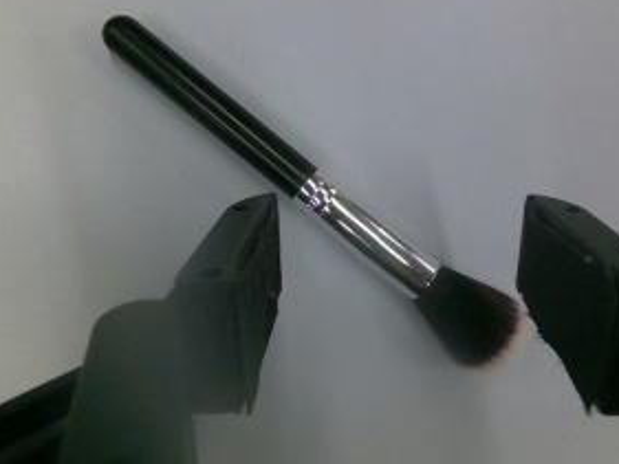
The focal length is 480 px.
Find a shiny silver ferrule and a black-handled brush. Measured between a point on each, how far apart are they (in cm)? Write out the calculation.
Shiny silver ferrule: pixel (406, 262), depth ≈ 14.4 cm
Black-handled brush: pixel (470, 313), depth ≈ 13.9 cm
Offset across the image ≈ 2.3 cm
Depth offset = 14.4 − 13.9 = 0.5 cm
Straight-line distance = √(offset across the image² + depth offset²) = √(2.3² + 0.5²) = 2.4 cm
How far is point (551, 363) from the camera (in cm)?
15.4
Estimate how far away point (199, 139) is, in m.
0.148
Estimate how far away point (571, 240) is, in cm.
8.1
